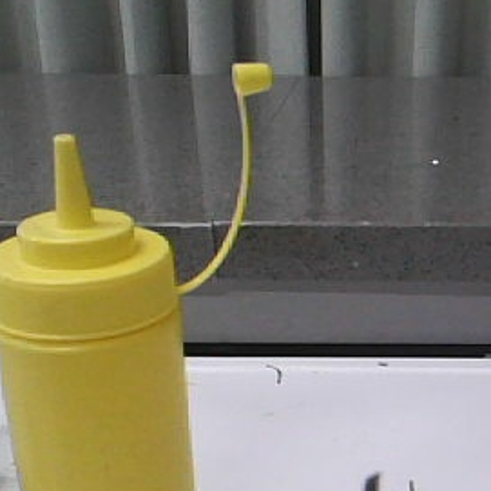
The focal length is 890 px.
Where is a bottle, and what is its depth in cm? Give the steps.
Location: (82, 288)
Opposite edges: (7, 415), (185, 393)
Size in the image = √((185 − 7)² + (415 − 393)²) = 179 px
Physical size ≈ 6.0 cm
Distance = focal length × physical size / size in the image = 890 × 6.0 / 179 = 29.8 cm
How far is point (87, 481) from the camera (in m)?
0.307
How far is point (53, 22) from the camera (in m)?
1.129
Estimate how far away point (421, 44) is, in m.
1.126
